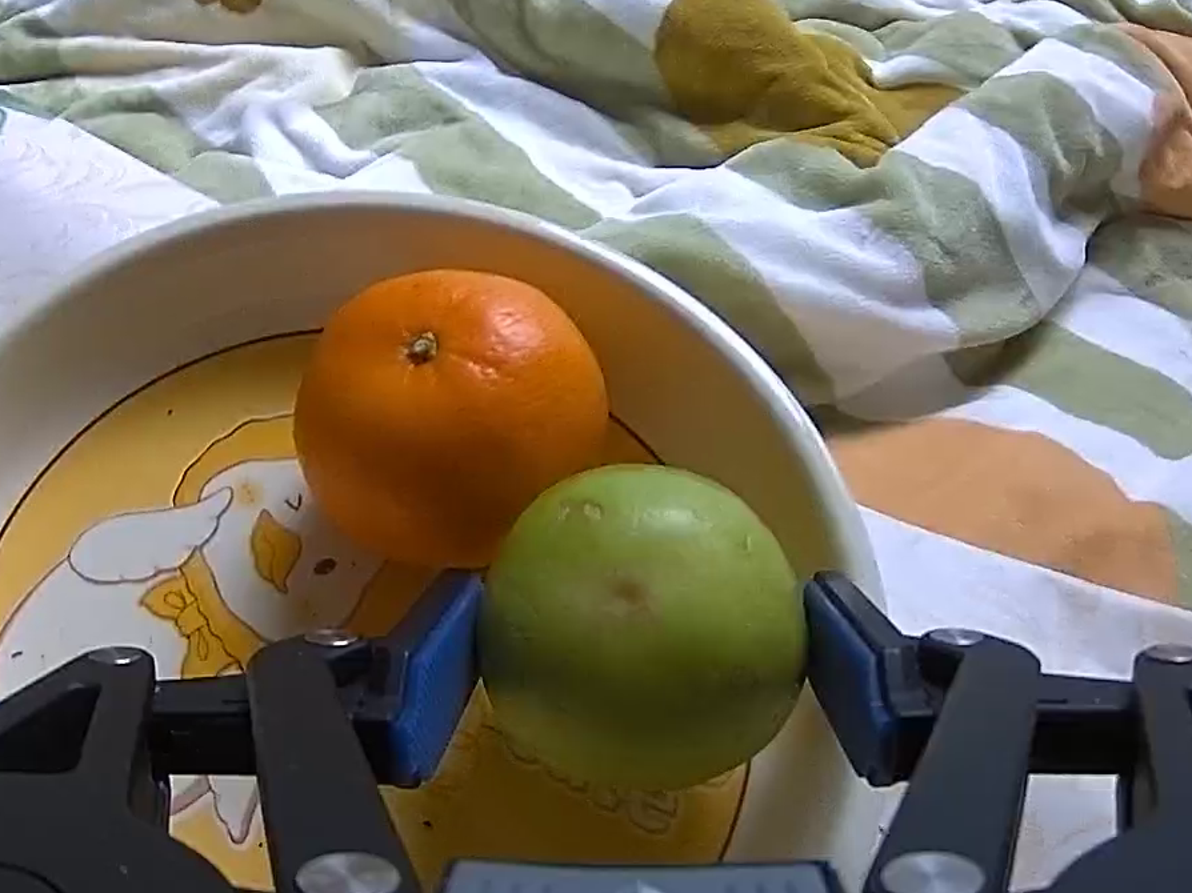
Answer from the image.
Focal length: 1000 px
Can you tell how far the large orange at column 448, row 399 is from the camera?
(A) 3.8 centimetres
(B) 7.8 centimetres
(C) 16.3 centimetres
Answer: C
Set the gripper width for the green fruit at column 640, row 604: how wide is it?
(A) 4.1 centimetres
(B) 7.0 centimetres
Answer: A
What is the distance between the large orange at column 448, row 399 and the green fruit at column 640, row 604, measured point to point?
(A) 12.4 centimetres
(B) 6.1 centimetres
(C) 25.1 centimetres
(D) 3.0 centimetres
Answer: B
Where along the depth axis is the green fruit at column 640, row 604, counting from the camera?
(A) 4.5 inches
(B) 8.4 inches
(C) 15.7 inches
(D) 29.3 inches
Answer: A
